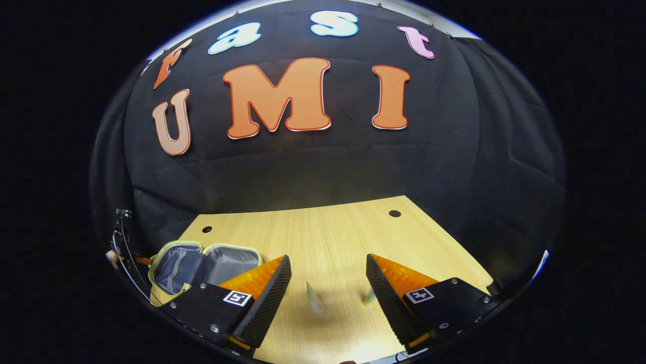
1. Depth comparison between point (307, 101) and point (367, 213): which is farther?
point (367, 213)
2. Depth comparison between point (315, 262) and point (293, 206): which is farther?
point (293, 206)
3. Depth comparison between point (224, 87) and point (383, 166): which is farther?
point (383, 166)
